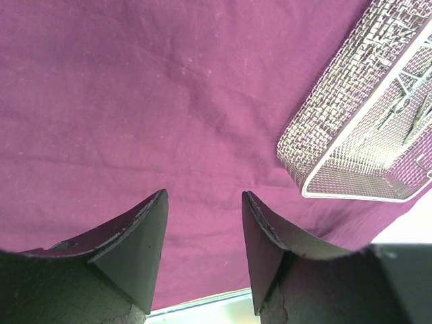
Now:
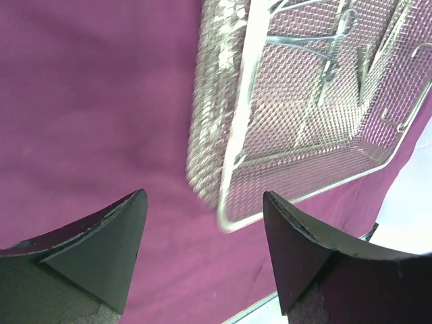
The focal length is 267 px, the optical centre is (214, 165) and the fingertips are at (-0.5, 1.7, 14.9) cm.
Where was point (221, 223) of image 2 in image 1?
[302, 189]
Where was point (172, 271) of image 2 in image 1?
[216, 224]
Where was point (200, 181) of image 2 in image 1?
[294, 151]
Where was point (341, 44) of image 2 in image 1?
[418, 87]
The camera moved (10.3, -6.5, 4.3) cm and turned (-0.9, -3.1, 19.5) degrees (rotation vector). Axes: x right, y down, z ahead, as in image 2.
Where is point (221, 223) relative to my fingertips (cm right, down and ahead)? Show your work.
In image 1: (302, 189)
Lens distortion: small
With the camera's turn undone = (302, 189) rotated by (0.9, 3.1, -19.5) degrees = (320, 151)
Shift in x = 320 − 221 = 99 px
Pixels from centre = 320 − 214 = 106 px
Depth = (focal length × move right − pixels from centre × move ahead) / shift = (267 × 10.3 − 106 × 4.3) / 99 = (2750.1 − 455.8) / 99 = 2294.3 / 99 = 23.2 cm
Right of the camera = (x − centre x) × depth / focal length = (221 − 214) × 23.2 / 267 = 0.6 cm
Down from the camera = (y − centre y) × depth / focal length = (223 − 165) × 23.2 / 267 = 5.0 cm
Offset = (right, down, depth) − fingertips = (0.6, 5.0, 23.2) − (-0.5, 1.7, 14.9) = (1.1, 3.3, 8.3) cm
Would the fingertips close on that exact spot? no
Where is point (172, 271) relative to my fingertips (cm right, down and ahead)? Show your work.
In image 1: (216, 224)
Lens distortion: small
With the camera's turn undone = (216, 224) rotated by (0.9, 3.1, -19.5) degrees = (249, 213)
Shift in x = 249 − 172 = 77 px
Pixels from centre = 249 − 214 = 35 px
Depth = (focal length × move right − pixels from centre × move ahead) / shift = (267 × 10.3 − 35 × 4.3) / 77 = (2750.1 − 150.5) / 77 = 2599.6 / 77 = 33.8 cm
Right of the camera = (x − centre x) × depth / focal length = (172 − 214) × 33.8 / 267 = -5.3 cm
Down from the camera = (y − centre y) × depth / focal length = (271 − 165) × 33.8 / 267 = 13.4 cm
Offset = (right, down, depth) − fingertips = (-5.3, 13.4, 33.8) − (-0.5, 1.7, 14.9) = (-4.8, 11.7, 18.9) cm
Would the fingertips close on that exact spot? no
